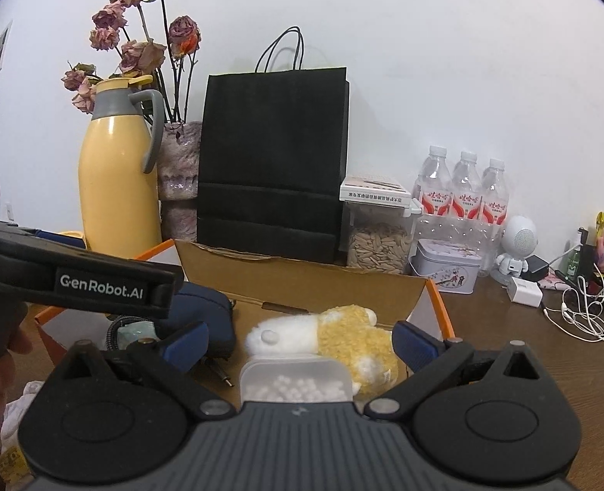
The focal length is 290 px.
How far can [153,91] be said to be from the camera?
33.2 centimetres

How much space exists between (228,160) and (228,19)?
0.35 meters

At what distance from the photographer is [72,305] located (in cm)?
7.8

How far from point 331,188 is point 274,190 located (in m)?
0.09

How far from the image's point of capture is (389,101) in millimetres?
477

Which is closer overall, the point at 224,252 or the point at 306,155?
the point at 224,252

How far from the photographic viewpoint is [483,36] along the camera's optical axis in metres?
0.38

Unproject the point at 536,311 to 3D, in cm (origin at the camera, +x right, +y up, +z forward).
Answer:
(39.4, -10.8, 35.7)

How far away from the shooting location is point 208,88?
442 millimetres

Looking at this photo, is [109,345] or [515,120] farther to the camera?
[515,120]

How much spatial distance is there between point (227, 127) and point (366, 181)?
0.25m

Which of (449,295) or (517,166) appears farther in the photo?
(517,166)

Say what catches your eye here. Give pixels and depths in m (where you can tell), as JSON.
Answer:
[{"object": "clear cotton-bud box", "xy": [296, 383]}, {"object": "yellow-and-white plush toy", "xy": [340, 337], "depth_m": 0.212}]

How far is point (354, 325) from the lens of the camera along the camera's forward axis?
222 millimetres

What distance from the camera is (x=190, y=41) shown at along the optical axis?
1.004 feet

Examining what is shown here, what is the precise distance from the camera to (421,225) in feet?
1.59

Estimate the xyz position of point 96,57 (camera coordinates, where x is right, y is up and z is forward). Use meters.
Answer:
(-0.617, 0.573, 0.558)

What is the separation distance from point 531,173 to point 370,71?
387 millimetres
